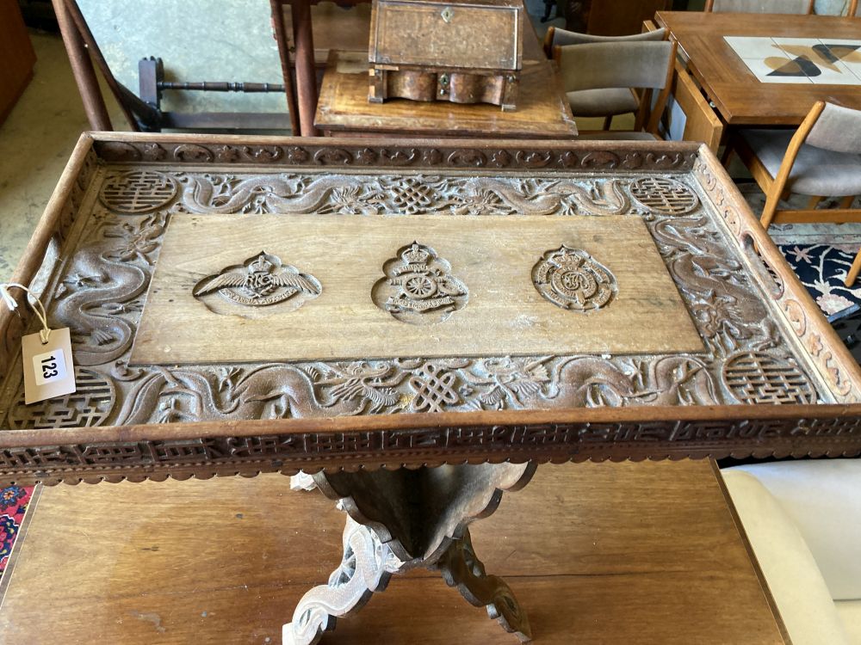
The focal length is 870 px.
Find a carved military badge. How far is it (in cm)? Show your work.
Position in the image: (261, 282)
Endpoints: (195, 285), (319, 284)
Size in pixels = sqrt((319 - 195)**2 + (285 - 284)**2) = 124 px
Physical size ~ 12.4 cm
Depth = focal length * physical size / size in pixels = 870 * 12.4 / 124 = 87.0 cm
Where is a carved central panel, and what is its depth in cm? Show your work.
Position in the image: (406, 291)
Endpoints: (148, 295), (673, 286)
Size in pixels = sqrt((673 - 148)**2 + (295 - 286)**2) = 525 px
Physical size ~ 53.1 cm
Depth = focal length * physical size / size in pixels = 870 * 53.1 / 525 = 88.0 cm
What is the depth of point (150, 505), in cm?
113.7
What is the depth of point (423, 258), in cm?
91.0
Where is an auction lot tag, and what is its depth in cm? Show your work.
Position in the image: (47, 365)
Endpoints: (43, 400), (52, 329)
Size in pixels = sqrt((52 - 43)**2 + (400 - 329)**2) = 72 px
Physical size ~ 6.3 cm
Depth = focal length * physical size / size in pixels = 870 * 6.3 / 72 = 76.1 cm
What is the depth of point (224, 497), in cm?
115.8
